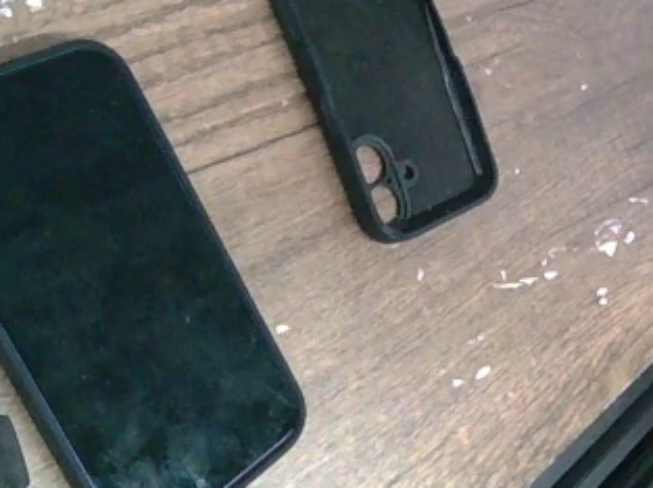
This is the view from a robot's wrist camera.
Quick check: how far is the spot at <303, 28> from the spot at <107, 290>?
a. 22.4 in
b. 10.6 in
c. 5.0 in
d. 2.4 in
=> c. 5.0 in
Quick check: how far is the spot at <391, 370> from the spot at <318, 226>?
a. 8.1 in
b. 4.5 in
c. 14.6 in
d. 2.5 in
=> d. 2.5 in
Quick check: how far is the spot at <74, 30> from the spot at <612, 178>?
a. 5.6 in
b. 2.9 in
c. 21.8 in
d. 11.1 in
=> d. 11.1 in
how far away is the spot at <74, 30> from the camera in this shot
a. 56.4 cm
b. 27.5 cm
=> b. 27.5 cm
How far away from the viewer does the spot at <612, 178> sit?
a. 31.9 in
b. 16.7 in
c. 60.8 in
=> b. 16.7 in
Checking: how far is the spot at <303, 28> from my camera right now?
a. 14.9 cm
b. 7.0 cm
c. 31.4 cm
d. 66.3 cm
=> c. 31.4 cm
